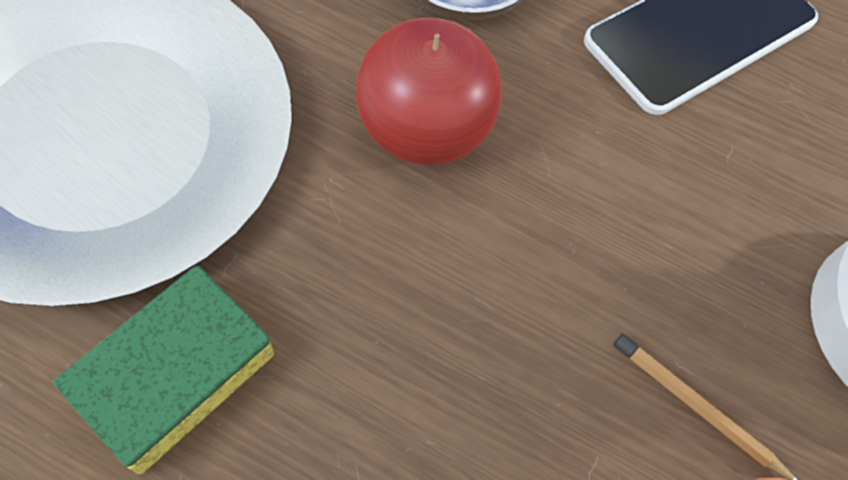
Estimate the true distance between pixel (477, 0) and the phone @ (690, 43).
0.145 m

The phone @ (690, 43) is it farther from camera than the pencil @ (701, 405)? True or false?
true

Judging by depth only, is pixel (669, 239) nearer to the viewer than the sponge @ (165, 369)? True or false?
false

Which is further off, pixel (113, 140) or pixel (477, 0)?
pixel (477, 0)

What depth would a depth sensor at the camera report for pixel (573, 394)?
0.410 m

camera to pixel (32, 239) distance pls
0.415 m

